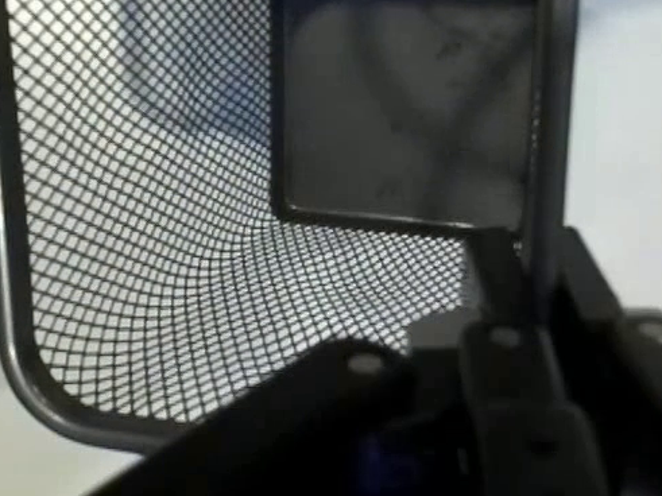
Q: What's the range from the camera to the point at (589,0)? (Unit: cm) Round it. Don't use digits.
A: thirty centimetres
Q: What's the range from the camera to the point at (502,388)? (Unit: cm) Round it. Don't use digits.
A: twelve centimetres
Q: What's the range from the camera to the point at (619,128)? (Unit: cm) Round it. Don't use digits.
A: thirty-two centimetres
Q: What's the range from the camera to the point at (494,481)? (Unit: cm) Round it. Don't use digits.
A: nine centimetres
Q: What's the range from the camera to the point at (333,228)? (Unit: cm) Round it. Don't use digits.
A: twenty-seven centimetres
Q: What's the range from the camera to the point at (455,360)? (Unit: cm) Round it. Don't use digits.
A: thirteen centimetres
